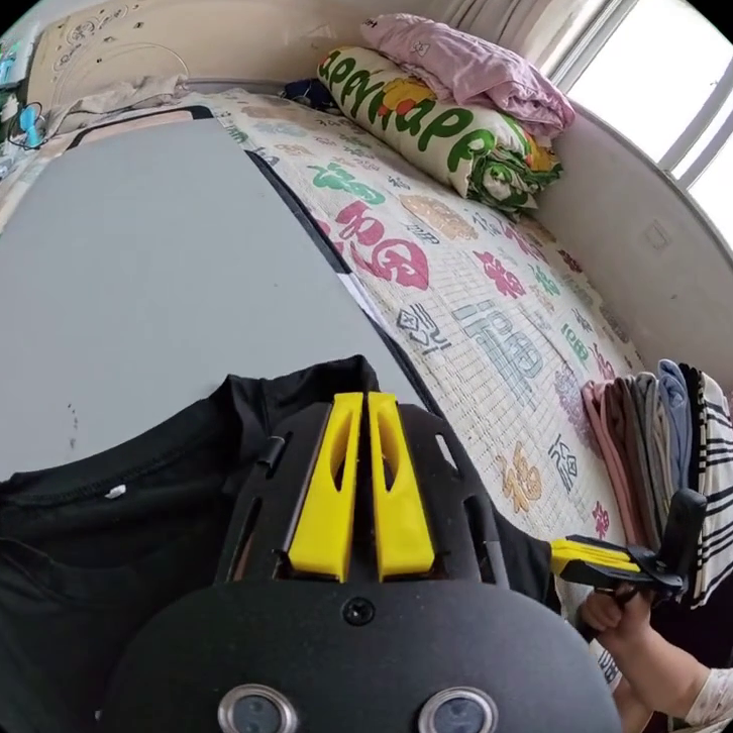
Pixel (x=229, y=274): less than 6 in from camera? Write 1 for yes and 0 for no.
0
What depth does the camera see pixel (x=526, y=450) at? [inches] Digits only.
12.8
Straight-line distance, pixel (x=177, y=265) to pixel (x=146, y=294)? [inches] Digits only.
2.1
